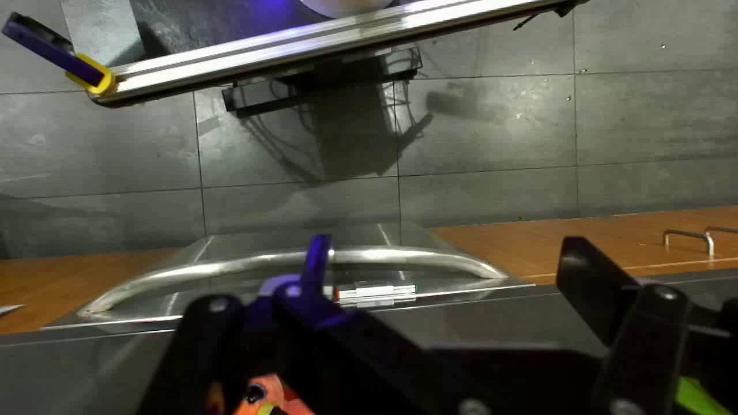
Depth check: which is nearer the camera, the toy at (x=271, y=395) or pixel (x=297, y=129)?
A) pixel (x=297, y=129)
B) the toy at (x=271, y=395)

B) the toy at (x=271, y=395)

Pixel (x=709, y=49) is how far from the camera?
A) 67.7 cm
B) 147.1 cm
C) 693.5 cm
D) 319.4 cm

B) 147.1 cm

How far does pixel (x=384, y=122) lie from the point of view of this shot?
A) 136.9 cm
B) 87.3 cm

A) 136.9 cm

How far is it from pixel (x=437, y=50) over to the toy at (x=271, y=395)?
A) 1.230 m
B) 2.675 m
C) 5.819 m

A) 1.230 m

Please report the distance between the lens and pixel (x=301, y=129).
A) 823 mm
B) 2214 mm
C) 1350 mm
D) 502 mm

C) 1350 mm

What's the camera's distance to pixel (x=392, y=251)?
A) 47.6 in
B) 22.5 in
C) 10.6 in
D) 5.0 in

B) 22.5 in

